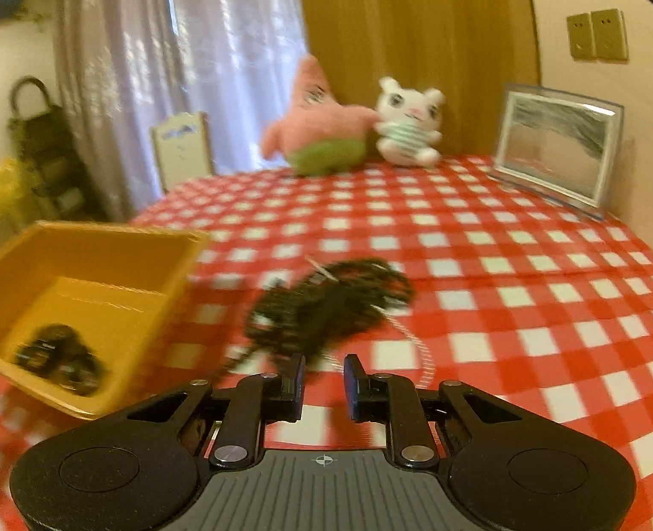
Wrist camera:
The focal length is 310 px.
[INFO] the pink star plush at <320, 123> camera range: 20.9 in
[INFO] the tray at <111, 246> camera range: 11.5 in
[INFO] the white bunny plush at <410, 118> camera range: 20.8 in
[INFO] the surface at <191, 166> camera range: 58.6 in
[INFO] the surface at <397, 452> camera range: 2.2 in
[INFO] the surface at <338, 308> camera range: 8.7 in
